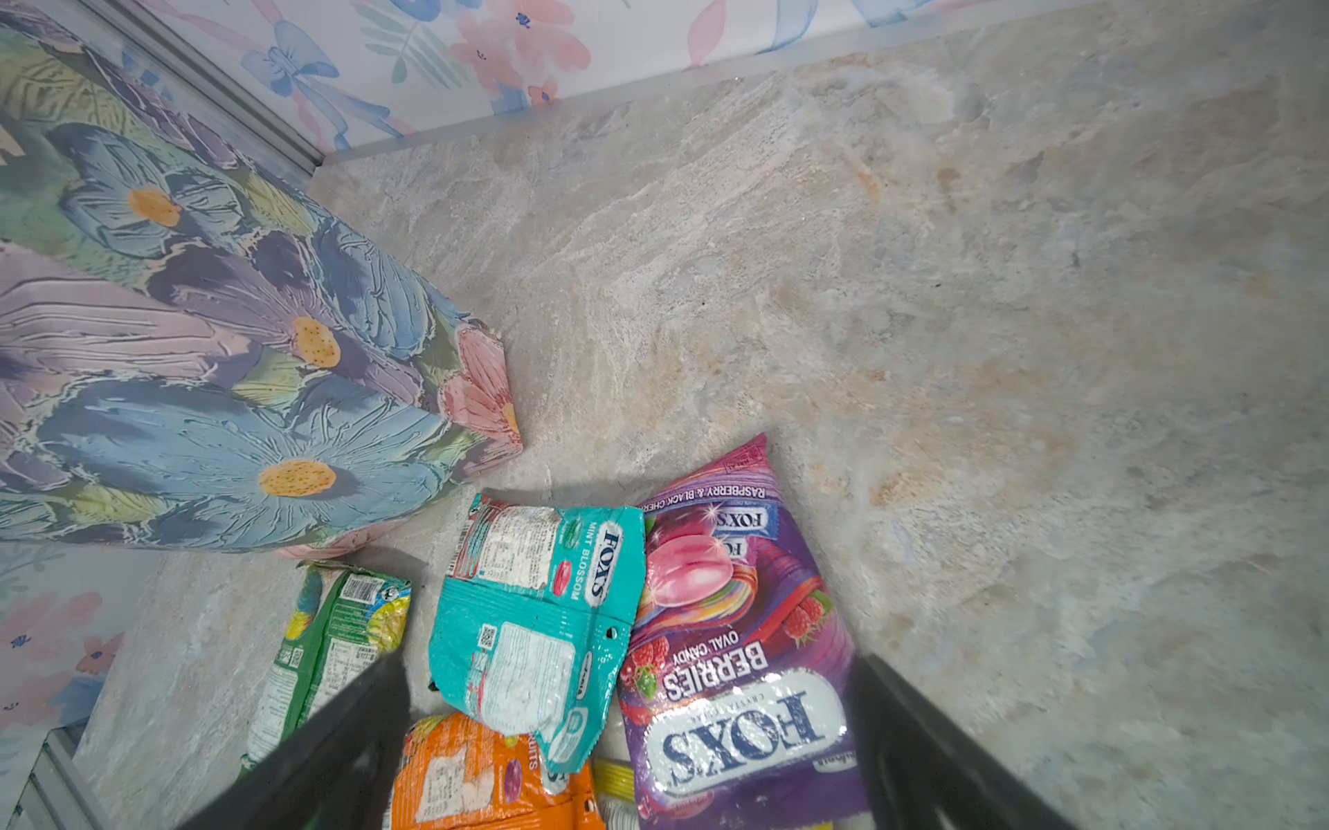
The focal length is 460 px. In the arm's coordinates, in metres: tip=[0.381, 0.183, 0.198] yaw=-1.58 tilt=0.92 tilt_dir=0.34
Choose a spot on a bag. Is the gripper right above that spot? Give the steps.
Bag: pixel (740, 655)
Spot straight below the gripper: (756, 639)
Gap right in the picture ≈ -0.009 m
Gap up in the picture ≈ -0.007 m
Picture right, in the arm's axes = (cos(yaw), sin(yaw)) = (cos(-1.58), sin(-1.58)) = (-0.009, -1.000)
Picture up, in the arm's axes = (-sin(yaw), cos(yaw)) = (1.000, -0.009)
Move = gap right * picture right + gap up * picture up = -0.009 * (-0.009, -1.000) + (-0.007) * (1.000, -0.009) = (-0.007, 0.009) m
Goal = tip + move = (0.381, 0.183) + (-0.007, 0.009) = (0.374, 0.192) m
Length of the move = sqrt((-0.007)^2 + 0.009^2) = 0.011 m
Lined up (within 0.02 m)? 0.011 < 0.02, so yes
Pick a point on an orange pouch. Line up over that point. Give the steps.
Orange pouch: pixel (473, 779)
Spot straight below the gripper: (756, 639)
Gap right in the picture ≈ -0.169 m
Gap up in the picture ≈ -0.071 m
Picture right, in the arm's axes = (cos(yaw), sin(yaw)) = (cos(-1.58), sin(-1.58)) = (-0.009, -1.000)
Picture up, in the arm's axes = (-sin(yaw), cos(yaw)) = (1.000, -0.009)
Move = gap right * picture right + gap up * picture up = -0.169 * (-0.009, -1.000) + (-0.071) * (1.000, -0.009) = (-0.069, 0.170) m
Goal = tip + move = (0.381, 0.183) + (-0.069, 0.170) = (0.312, 0.353) m
Length of the move = sqrt((-0.069)^2 + 0.170^2) = 0.183 m
Lined up before moving (within 0.02 m)? 0.183 >= 0.02, so no
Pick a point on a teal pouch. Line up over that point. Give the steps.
Teal pouch: pixel (547, 575)
Spot straight below the gripper: (756, 639)
Gap right in the picture ≈ -0.115 m
Gap up in the picture ≈ 0.032 m
Picture right, in the arm's axes = (cos(yaw), sin(yaw)) = (cos(-1.58), sin(-1.58)) = (-0.009, -1.000)
Picture up, in the arm's axes = (-sin(yaw), cos(yaw)) = (1.000, -0.009)
Move = gap right * picture right + gap up * picture up = -0.115 * (-0.009, -1.000) + 0.032 * (1.000, -0.009) = (0.033, 0.115) m
Goal = tip + move = (0.381, 0.183) + (0.033, 0.115) = (0.414, 0.298) m
Length of the move = sqrt(0.033^2 + 0.115^2) = 0.120 m
Lined up before moving (within 0.02 m)? 0.120 >= 0.02, so no
